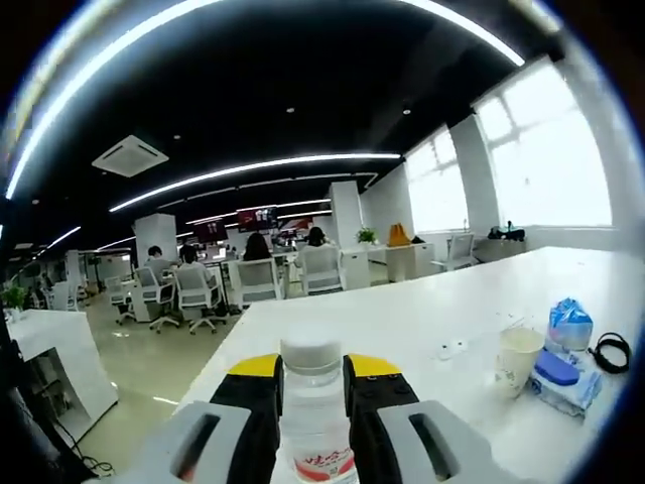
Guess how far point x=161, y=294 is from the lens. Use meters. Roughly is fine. 2.68m
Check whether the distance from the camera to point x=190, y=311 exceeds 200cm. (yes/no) yes
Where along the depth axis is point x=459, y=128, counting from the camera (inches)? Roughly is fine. 95in
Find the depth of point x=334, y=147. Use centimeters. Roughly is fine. 393cm
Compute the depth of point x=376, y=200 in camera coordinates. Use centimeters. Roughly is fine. 559cm
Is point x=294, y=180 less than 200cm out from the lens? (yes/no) no
